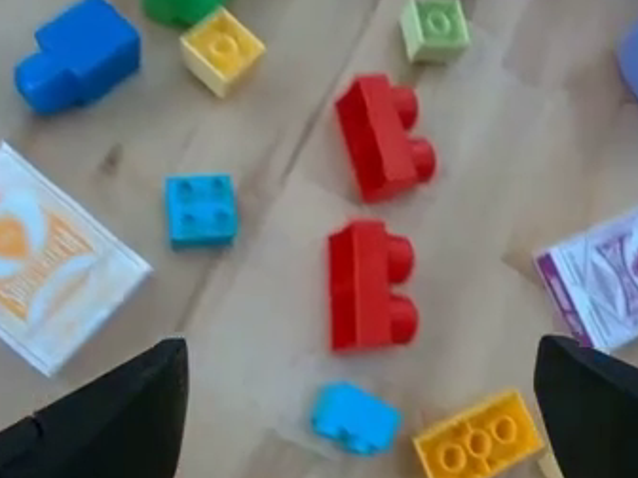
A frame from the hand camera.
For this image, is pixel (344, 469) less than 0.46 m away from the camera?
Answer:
yes
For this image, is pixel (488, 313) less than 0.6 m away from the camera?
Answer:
yes
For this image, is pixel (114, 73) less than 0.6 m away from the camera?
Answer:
yes
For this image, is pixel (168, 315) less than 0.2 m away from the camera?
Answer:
no
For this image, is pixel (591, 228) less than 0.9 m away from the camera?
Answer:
yes
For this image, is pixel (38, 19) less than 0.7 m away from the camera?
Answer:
yes
